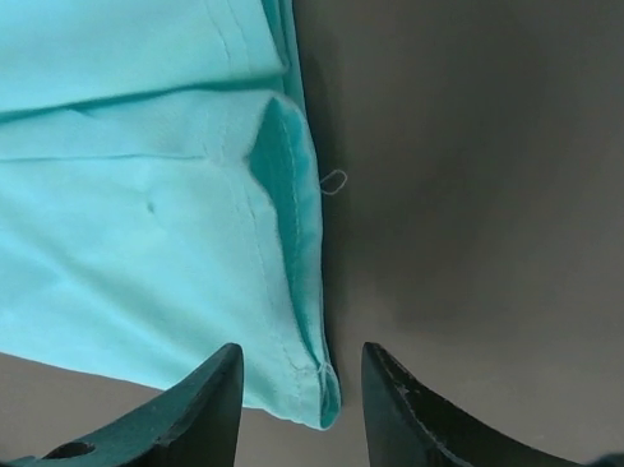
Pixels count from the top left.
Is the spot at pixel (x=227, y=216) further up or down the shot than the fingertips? up
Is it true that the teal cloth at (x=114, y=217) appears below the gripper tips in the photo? no
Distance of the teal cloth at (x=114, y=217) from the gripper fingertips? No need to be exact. roughly 8cm
